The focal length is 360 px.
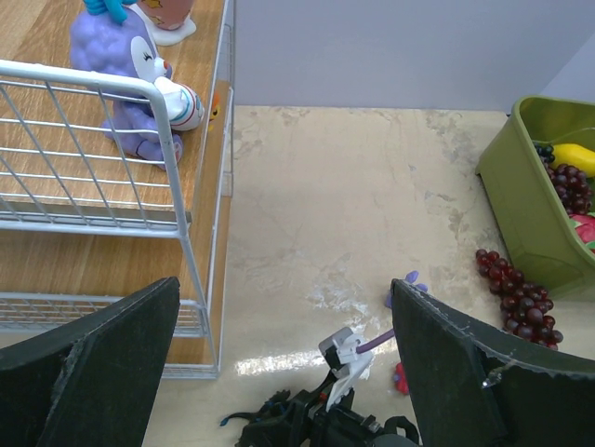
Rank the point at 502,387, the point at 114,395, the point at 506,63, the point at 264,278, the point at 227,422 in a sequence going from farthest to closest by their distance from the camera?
the point at 506,63, the point at 264,278, the point at 227,422, the point at 114,395, the point at 502,387

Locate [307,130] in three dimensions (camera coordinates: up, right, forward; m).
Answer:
(0.203, 0.008, 0.770)

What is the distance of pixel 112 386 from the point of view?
9.4cm

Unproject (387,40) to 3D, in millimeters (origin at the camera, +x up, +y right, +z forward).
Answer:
(361, 163, 700)

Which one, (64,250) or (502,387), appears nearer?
(502,387)

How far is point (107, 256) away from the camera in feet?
0.988

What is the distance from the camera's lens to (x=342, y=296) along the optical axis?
0.594 m

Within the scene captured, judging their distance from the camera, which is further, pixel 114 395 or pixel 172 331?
pixel 172 331

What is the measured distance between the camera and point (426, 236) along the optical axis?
0.688m

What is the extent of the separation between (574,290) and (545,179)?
0.626 feet

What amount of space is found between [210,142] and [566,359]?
36.2 centimetres

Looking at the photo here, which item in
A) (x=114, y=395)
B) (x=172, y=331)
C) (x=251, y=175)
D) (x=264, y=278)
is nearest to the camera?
(x=114, y=395)

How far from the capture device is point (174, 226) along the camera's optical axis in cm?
15.4

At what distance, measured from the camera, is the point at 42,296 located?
0.266 metres

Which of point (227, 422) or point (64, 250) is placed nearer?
point (64, 250)

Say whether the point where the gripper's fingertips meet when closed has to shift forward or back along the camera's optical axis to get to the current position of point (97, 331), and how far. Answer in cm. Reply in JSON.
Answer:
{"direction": "back", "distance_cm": 5.9}

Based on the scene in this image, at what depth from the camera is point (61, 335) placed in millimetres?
87

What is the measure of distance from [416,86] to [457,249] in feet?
1.260

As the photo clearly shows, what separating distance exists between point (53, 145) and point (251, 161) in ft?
1.818

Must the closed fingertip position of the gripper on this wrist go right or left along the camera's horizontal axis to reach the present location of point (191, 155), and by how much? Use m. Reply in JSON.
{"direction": "left", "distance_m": 0.042}

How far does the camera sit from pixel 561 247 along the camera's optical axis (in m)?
0.558

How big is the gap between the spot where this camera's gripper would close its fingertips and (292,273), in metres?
0.453

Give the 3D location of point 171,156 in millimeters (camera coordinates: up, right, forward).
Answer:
(21, -41, 112)

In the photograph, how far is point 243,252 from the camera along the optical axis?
60.0 centimetres

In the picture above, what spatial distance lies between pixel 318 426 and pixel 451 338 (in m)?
0.328

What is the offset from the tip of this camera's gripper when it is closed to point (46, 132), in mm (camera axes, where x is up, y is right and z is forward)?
(65, -104, 8)

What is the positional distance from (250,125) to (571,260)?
614 millimetres
